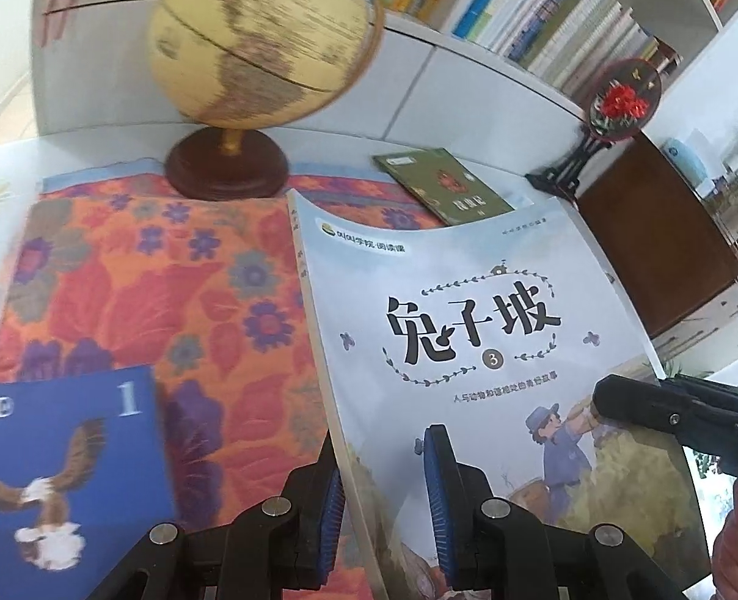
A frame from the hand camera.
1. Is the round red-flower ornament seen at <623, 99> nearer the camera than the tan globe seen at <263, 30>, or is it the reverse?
The tan globe.
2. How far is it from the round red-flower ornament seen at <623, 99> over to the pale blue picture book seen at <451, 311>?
About 66.4 cm.
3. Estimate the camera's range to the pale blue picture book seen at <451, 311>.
About 16.8 cm.
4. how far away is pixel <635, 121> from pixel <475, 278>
About 69.4 cm.
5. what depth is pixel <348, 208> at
About 40.2 cm.
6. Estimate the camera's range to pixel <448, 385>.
About 14.6 cm.
